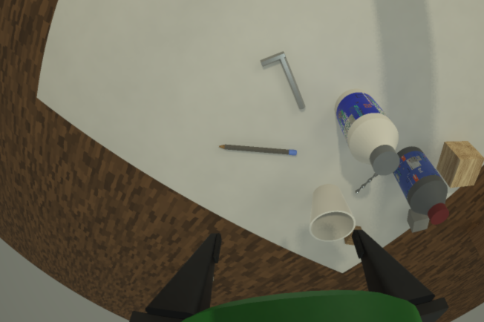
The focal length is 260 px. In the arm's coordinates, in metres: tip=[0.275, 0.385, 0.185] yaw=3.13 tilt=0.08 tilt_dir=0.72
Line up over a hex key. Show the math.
Hex key: pixel (288, 75)
Where the gripper would land: (284, 75)
Offset right in the picture ≈ 0.005 m
Offset up in the picture ≈ 0.003 m
Picture right, in the arm's axes = (cos(yaw), sin(yaw)) = (cos(3.13), sin(3.13)) = (-1.000, 0.012)
Picture up, in the arm's axes = (-sin(yaw), cos(yaw)) = (-0.012, -1.000)
Move = offset right * picture right + offset up * picture up = 0.005 * (-1.000, 0.012) + 0.003 * (-0.012, -1.000) = (-0.005, -0.003) m
Goal = tip + move = (0.275, 0.385) + (-0.005, -0.003) = (0.270, 0.382) m
Length of the move = sqrt((-0.005)^2 + (-0.003)^2) = 0.006 m
Lined up already (within 0.02 m)? 0.006 < 0.02, so yes
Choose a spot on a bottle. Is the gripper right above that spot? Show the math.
Bottle: pixel (367, 130)
Where the gripper would land: (284, 75)
Offset right in the picture ≈ 0.089 m
Offset up in the picture ≈ -0.026 m
Picture right, in the arm's axes = (cos(yaw), sin(yaw)) = (cos(3.13), sin(3.13)) = (-1.000, 0.012)
Picture up, in the arm's axes = (-sin(yaw), cos(yaw)) = (-0.012, -1.000)
Move = offset right * picture right + offset up * picture up = 0.089 * (-1.000, 0.012) + (-0.026) * (-0.012, -1.000) = (-0.089, 0.027) m
Goal = tip + move = (0.275, 0.385) + (-0.089, 0.027) = (0.186, 0.412) m
Length of the move = sqrt((-0.089)^2 + 0.027^2) = 0.093 m
Lined up (within 0.02 m)? 0.093 >= 0.02, so no
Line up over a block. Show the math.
Block: pixel (459, 163)
Where the gripper would land: (284, 75)
Offset right in the picture ≈ 0.286 m
Offset up in the picture ≈ -0.102 m
Picture right, in the arm's axes = (cos(yaw), sin(yaw)) = (cos(3.13), sin(3.13)) = (-1.000, 0.012)
Picture up, in the arm's axes = (-sin(yaw), cos(yaw)) = (-0.012, -1.000)
Move = offset right * picture right + offset up * picture up = 0.286 * (-1.000, 0.012) + (-0.102) * (-0.012, -1.000) = (-0.285, 0.105) m
Goal = tip + move = (0.275, 0.385) + (-0.285, 0.105) = (-0.010, 0.490) m
Length of the move = sqrt((-0.285)^2 + 0.105^2) = 0.304 m
Lined up already (within 0.02 m)? 0.304 >= 0.02, so no
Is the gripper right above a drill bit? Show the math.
Drill bit: pixel (364, 184)
Where the gripper would land: (284, 75)
Offset right in the picture ≈ 0.146 m
Offset up in the picture ≈ -0.184 m
Picture right, in the arm's axes = (cos(yaw), sin(yaw)) = (cos(3.13), sin(3.13)) = (-1.000, 0.012)
Picture up, in the arm's axes = (-sin(yaw), cos(yaw)) = (-0.012, -1.000)
Move = offset right * picture right + offset up * picture up = 0.146 * (-1.000, 0.012) + (-0.184) * (-0.012, -1.000) = (-0.144, 0.186) m
Goal = tip + move = (0.275, 0.385) + (-0.144, 0.186) = (0.131, 0.571) m
Length of the move = sqrt((-0.144)^2 + 0.186^2) = 0.235 m
Lined up (within 0.02 m)? 0.235 >= 0.02, so no
